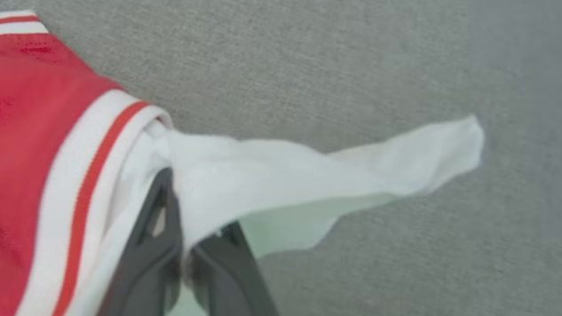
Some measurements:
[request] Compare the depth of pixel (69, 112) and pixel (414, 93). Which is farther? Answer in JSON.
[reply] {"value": "pixel (414, 93)"}
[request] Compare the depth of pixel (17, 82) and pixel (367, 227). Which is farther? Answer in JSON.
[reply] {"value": "pixel (367, 227)"}
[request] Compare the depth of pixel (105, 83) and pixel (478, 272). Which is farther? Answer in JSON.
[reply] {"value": "pixel (478, 272)"}
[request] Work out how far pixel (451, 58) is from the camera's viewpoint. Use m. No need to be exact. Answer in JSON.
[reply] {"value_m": 0.26}
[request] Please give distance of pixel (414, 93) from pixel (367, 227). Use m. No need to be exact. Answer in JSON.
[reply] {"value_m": 0.08}
